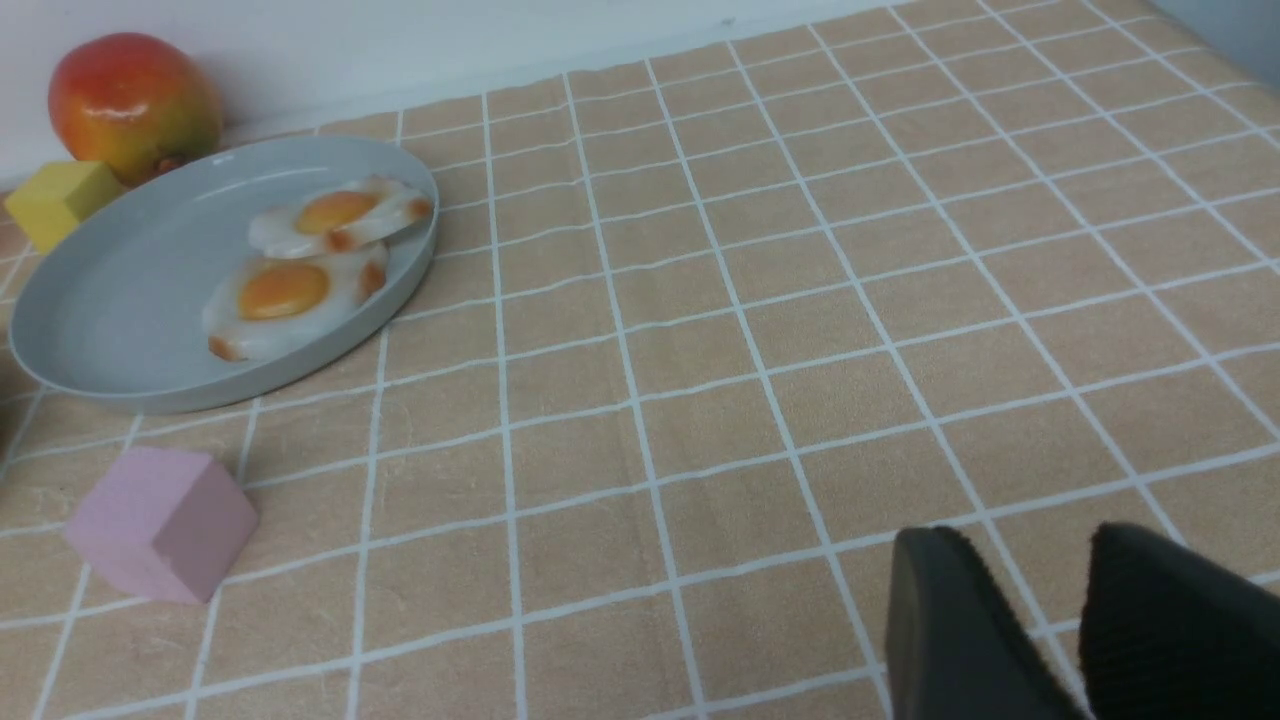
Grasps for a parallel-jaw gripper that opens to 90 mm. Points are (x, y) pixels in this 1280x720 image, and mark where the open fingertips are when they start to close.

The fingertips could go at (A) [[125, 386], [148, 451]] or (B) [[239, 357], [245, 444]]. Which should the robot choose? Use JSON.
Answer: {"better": "B", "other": "off_balance"}

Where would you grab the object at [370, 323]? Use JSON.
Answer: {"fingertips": [[273, 345], [312, 417]]}

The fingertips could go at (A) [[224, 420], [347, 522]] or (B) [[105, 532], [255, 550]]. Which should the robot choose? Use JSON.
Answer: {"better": "B", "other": "misses"}

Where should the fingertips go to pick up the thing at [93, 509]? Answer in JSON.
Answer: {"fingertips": [[133, 644], [269, 460]]}

